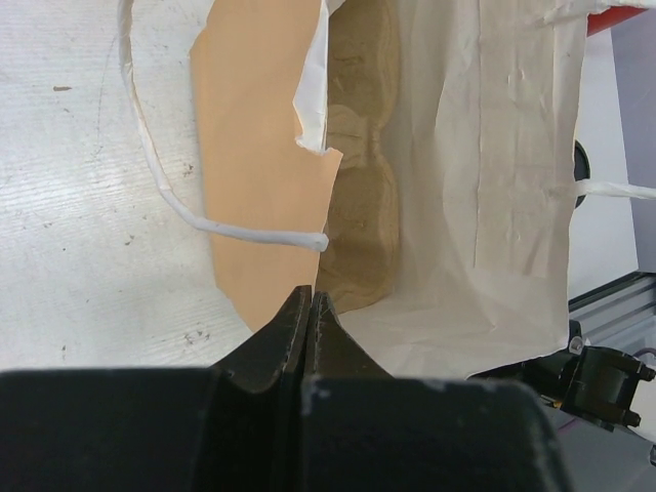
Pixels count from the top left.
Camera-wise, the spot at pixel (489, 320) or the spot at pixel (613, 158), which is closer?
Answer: the spot at pixel (489, 320)
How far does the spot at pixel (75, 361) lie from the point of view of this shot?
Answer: 32.9 cm
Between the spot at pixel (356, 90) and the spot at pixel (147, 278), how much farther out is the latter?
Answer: 8.0 cm
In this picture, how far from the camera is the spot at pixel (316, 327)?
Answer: 10.2 cm
